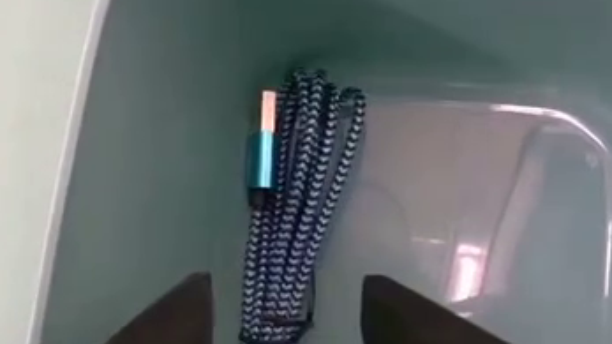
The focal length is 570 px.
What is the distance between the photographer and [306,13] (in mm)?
160

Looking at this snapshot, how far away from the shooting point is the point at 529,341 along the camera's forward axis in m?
0.170

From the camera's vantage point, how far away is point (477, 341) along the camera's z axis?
0.079m

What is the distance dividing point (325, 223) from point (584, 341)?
0.080 metres

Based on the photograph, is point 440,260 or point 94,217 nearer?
point 94,217

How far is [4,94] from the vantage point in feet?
0.664

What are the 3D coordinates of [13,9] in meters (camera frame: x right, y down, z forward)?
(-0.112, -0.062, 0.208)

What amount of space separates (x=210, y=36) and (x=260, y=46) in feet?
0.072

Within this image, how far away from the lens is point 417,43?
0.562 ft

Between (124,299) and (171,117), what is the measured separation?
46 mm

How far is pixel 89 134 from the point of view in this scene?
111 mm

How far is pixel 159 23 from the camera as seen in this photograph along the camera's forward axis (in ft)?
0.421

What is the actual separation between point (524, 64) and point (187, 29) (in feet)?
0.317

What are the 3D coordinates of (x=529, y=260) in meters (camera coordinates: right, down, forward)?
(0.064, 0.026, 0.174)

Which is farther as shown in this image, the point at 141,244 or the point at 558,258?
the point at 558,258

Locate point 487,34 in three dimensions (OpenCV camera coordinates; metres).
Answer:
(0.048, -0.037, 0.162)

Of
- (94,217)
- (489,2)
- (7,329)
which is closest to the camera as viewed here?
(94,217)

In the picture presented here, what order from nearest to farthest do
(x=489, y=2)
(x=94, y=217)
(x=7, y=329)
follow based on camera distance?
(x=94, y=217) → (x=489, y=2) → (x=7, y=329)

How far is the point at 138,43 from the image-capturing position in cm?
12.4

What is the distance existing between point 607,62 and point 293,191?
91 millimetres

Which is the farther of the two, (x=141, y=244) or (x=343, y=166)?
(x=343, y=166)

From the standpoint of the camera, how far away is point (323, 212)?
17.8 cm

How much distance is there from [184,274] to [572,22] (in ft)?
0.383
